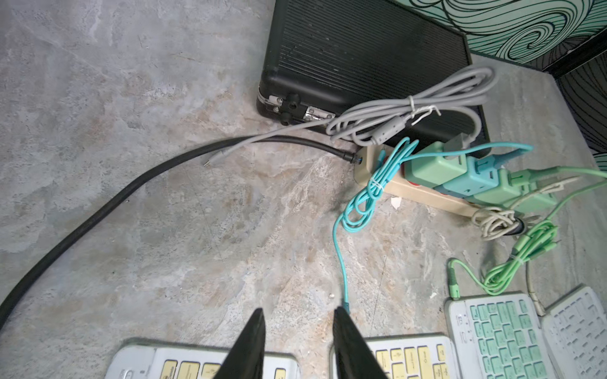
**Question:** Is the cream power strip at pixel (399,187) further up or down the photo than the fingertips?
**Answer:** up

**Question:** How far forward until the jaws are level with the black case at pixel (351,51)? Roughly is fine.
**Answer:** roughly 23 centimetres

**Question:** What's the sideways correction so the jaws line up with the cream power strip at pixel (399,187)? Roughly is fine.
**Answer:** right: 12 centimetres

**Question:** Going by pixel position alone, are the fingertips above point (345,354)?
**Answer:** yes

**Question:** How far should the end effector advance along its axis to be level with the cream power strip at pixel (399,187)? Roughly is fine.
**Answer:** roughly 17 centimetres

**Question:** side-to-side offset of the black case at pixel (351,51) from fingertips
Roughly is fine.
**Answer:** right: 6 centimetres

